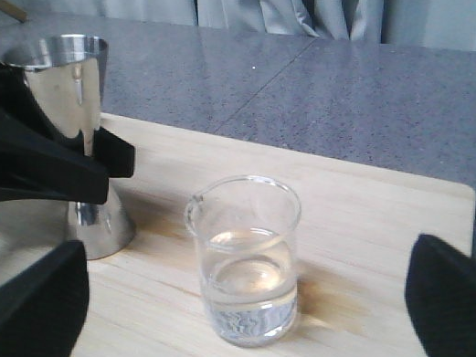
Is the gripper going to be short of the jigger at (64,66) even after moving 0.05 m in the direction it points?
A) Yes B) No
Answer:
A
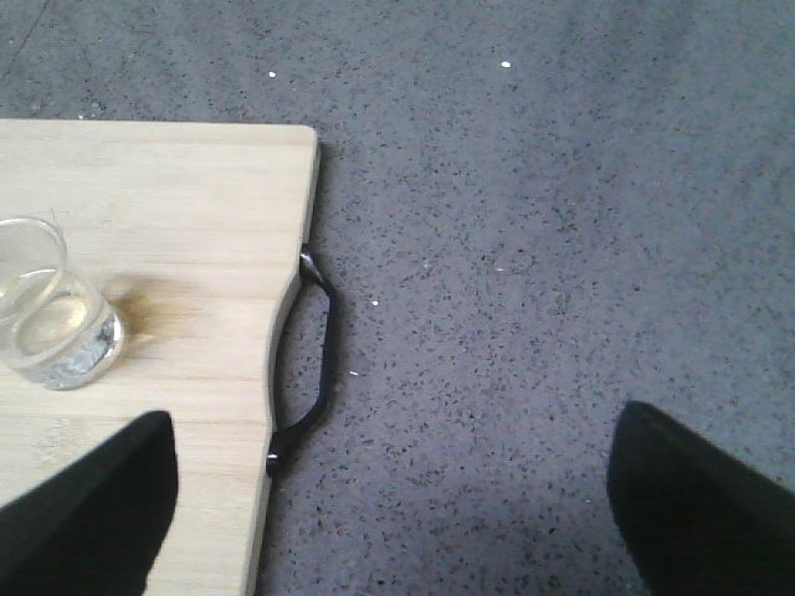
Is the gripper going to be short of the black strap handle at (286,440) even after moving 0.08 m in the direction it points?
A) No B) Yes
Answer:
B
